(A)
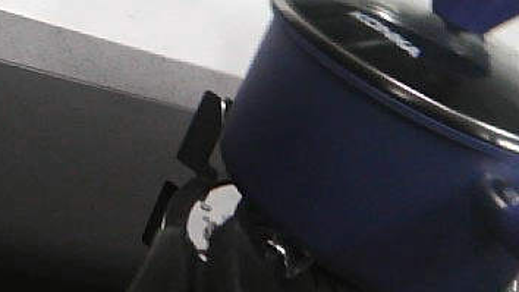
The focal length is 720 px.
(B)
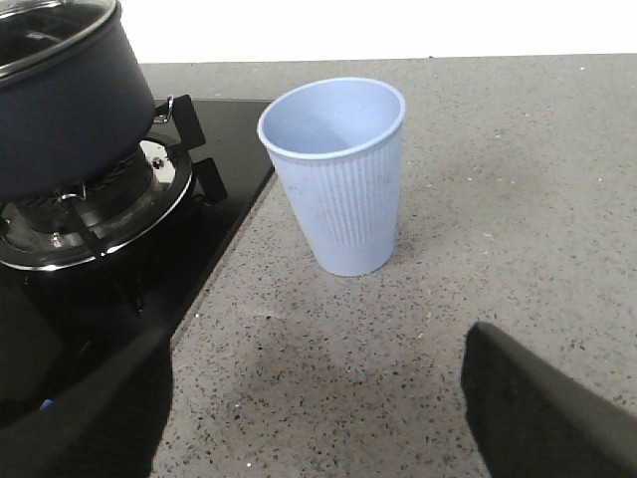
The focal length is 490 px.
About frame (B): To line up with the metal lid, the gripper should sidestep left.
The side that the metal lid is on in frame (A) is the right.
